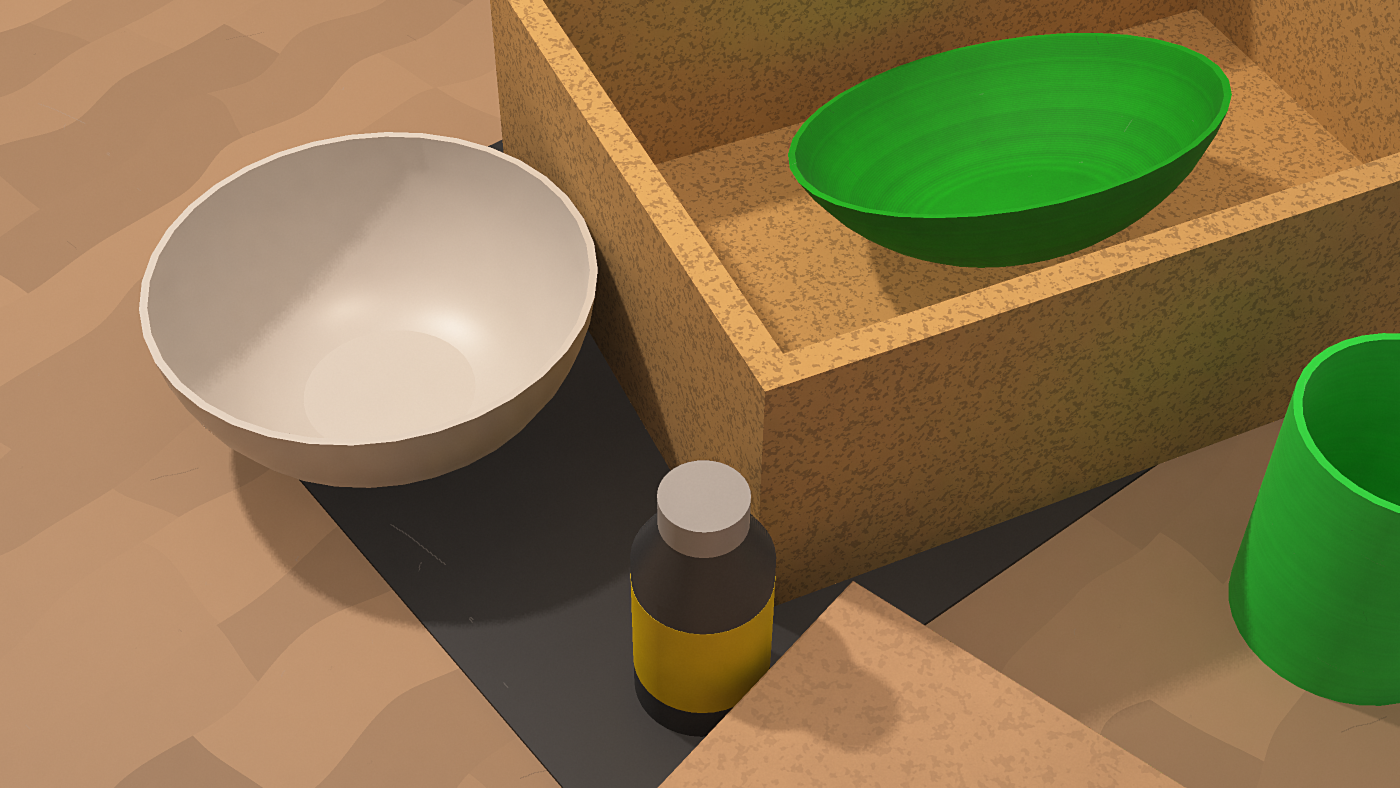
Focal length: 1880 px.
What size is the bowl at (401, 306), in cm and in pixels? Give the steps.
True size ≈ 17.0 cm
Edges: (143, 333), (595, 287)
Apparent size = √((595 − 143)² + (333 − 287)²) = 454 px
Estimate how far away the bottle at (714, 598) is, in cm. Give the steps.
True size ≈ 4.7 cm
Edges: (631, 598), (773, 598)
Apparent size = 773 − 631 = 142 px
Distance from the camera = focal length × true size / apparent size = 1880 × 4.7 / 142 = 62.2 cm
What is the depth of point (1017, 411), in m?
0.676
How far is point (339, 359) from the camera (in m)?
0.776
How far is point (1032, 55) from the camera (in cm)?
84.4
